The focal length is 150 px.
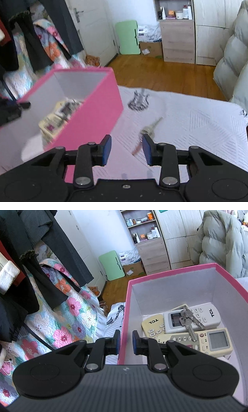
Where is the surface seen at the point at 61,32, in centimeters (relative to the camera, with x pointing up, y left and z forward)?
(49.9, 45.6, 92.8)

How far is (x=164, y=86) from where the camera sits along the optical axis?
1581 mm

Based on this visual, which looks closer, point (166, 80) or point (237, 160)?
point (237, 160)

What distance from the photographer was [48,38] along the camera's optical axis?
3.188 feet

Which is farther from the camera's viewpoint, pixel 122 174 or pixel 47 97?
pixel 47 97

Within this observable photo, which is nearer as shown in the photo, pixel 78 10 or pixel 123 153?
pixel 123 153

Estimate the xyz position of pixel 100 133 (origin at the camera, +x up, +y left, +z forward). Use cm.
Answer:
(-6.1, 4.4, 27.1)

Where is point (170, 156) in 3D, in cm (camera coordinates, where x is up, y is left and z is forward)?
(-3.2, -2.6, 7.7)

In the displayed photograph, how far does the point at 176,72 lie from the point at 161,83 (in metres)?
0.302

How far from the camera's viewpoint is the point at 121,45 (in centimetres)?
243.7

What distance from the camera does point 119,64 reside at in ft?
7.331

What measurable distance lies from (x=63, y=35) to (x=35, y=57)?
25.9cm

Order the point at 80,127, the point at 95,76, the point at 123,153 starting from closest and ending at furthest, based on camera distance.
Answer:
the point at 80,127
the point at 123,153
the point at 95,76

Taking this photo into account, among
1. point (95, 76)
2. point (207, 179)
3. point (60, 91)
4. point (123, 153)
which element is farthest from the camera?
point (60, 91)

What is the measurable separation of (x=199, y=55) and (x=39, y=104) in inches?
74.66

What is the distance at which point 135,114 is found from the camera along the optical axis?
1.083 ft

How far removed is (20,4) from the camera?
0.615 metres

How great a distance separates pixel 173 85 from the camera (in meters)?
1.560

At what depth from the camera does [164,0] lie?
156.4 cm

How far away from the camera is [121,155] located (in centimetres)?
25.8

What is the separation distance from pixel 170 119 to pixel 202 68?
68.27 inches

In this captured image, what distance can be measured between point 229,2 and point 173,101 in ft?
5.516

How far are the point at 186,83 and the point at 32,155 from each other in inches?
62.52
